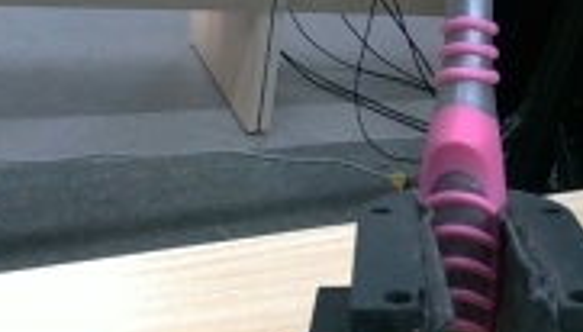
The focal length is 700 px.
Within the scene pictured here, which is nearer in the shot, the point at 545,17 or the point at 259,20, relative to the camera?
the point at 545,17

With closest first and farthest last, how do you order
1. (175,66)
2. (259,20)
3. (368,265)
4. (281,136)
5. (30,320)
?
(368,265)
(30,320)
(259,20)
(281,136)
(175,66)

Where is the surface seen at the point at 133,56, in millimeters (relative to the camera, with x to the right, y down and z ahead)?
(-433, -307, 2092)

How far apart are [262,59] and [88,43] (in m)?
0.65

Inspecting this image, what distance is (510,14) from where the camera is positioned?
57.70 inches

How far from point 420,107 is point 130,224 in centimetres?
97.5

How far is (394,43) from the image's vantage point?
7.113 feet

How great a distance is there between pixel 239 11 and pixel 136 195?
46.6 centimetres

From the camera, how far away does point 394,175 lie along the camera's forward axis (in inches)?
69.61

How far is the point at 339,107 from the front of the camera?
2017 mm

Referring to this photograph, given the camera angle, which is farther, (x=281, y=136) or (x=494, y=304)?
(x=281, y=136)

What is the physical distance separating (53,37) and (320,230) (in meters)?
1.83

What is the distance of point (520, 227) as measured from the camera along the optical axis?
0.305ft

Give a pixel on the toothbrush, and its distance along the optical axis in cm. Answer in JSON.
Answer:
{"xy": [465, 214], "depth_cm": 10.0}

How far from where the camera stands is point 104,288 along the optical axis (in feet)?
1.31

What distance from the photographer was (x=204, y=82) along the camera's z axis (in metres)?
2.03

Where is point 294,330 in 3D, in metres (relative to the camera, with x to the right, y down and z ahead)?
(0.003, 0.092, 0.391)

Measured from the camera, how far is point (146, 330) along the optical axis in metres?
0.38
